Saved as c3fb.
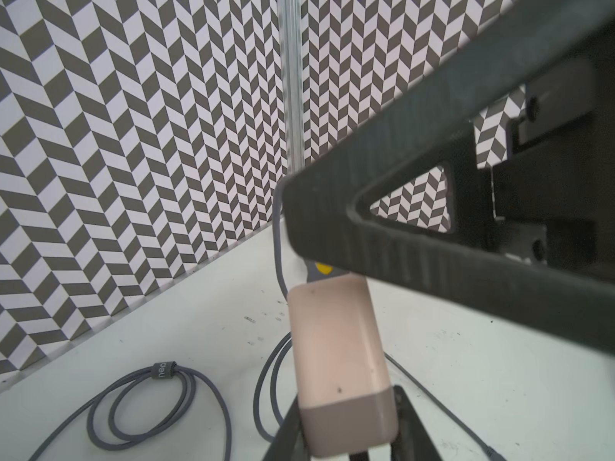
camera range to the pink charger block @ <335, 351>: 7.3 cm.
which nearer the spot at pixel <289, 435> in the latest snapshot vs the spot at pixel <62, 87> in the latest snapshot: The spot at pixel <289, 435> in the latest snapshot.
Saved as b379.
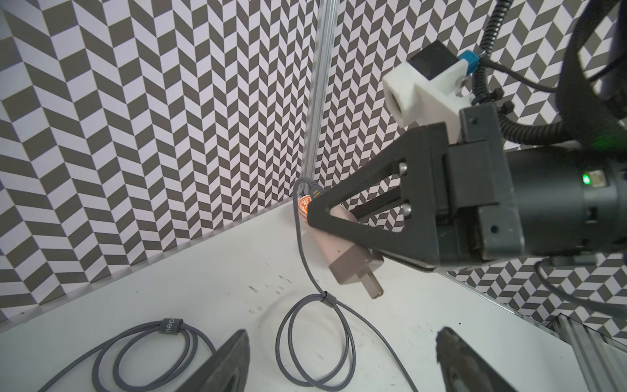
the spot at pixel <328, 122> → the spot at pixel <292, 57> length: 16.9 cm.
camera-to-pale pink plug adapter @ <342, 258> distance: 12.9 cm.
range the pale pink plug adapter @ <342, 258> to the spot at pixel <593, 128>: 12.2 cm.
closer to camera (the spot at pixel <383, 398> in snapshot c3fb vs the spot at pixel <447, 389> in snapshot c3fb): The spot at pixel <383, 398> in snapshot c3fb.
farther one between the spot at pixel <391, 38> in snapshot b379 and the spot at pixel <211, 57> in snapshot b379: The spot at pixel <391, 38> in snapshot b379.
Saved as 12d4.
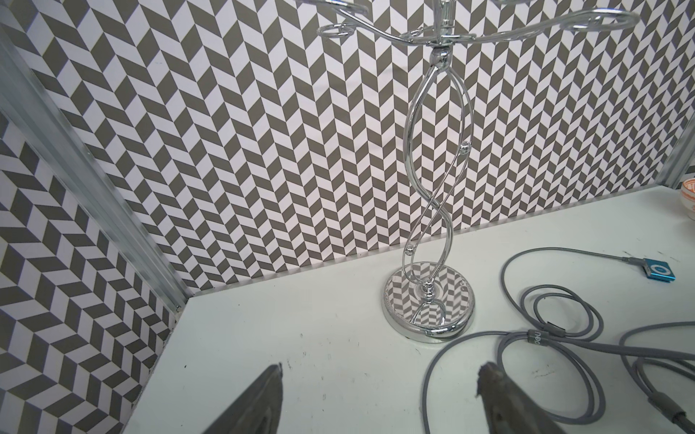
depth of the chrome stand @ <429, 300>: 38.0 cm.
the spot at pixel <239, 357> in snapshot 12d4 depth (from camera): 36.1 cm.
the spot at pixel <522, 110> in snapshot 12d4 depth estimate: 44.7 cm.
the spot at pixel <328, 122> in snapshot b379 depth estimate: 60.8 cm.
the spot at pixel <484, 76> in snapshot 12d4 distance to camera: 40.4 cm.
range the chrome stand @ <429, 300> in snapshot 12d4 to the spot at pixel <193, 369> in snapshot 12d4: 36.1 cm.
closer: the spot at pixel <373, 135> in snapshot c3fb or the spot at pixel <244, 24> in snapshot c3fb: The spot at pixel <373, 135> in snapshot c3fb.
